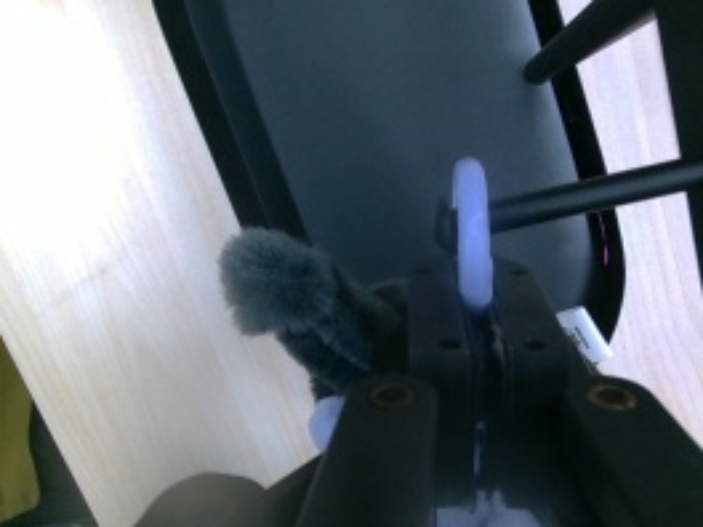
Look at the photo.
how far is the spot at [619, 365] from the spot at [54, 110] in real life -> 0.300 metres
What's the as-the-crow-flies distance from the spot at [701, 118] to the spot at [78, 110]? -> 0.281 metres
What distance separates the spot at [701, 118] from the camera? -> 0.082 metres
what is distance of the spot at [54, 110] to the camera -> 0.292 metres
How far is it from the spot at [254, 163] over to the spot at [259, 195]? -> 0.015 metres
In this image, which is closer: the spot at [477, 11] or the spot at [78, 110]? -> the spot at [477, 11]
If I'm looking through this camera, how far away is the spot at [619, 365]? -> 0.274 metres
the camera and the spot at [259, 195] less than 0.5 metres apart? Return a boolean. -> true
